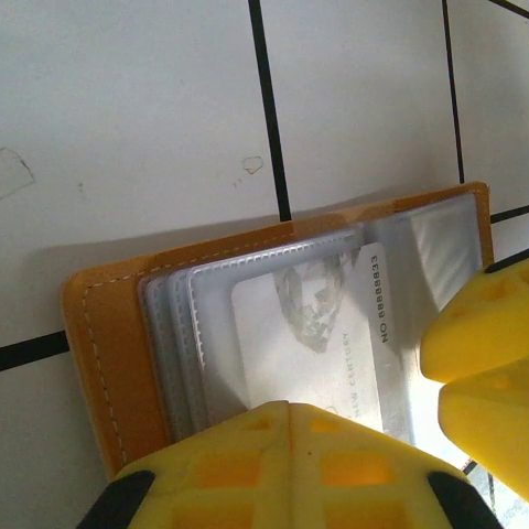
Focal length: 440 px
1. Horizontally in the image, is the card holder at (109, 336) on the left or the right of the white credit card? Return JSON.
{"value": "left"}
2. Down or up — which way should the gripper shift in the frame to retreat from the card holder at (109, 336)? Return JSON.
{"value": "down"}
